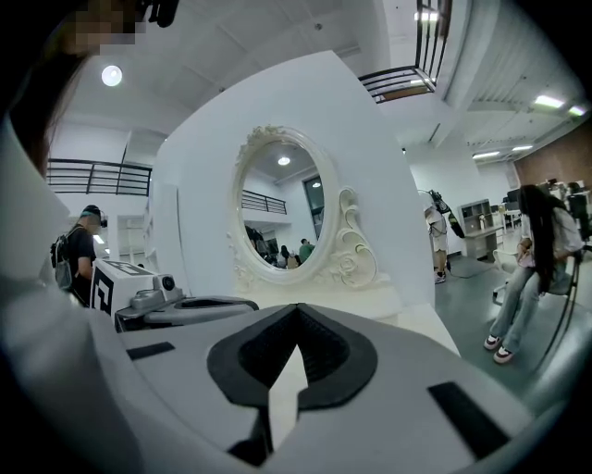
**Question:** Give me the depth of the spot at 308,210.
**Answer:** Its depth is about 20.8 inches.

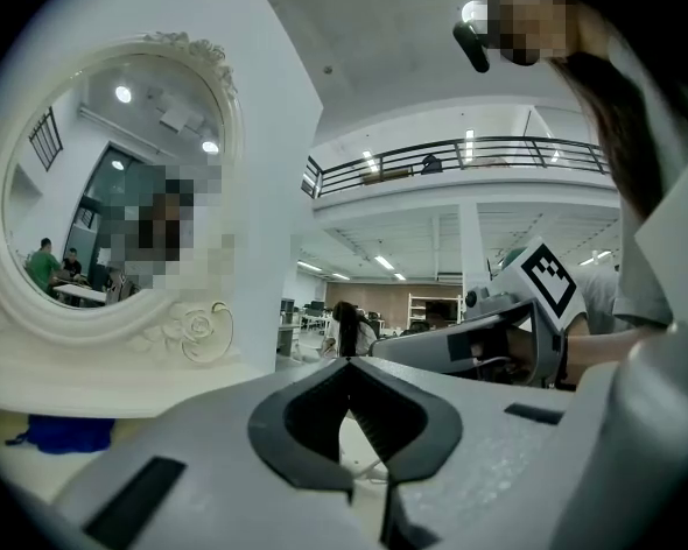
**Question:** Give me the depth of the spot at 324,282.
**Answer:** Its depth is about 220.7 inches.

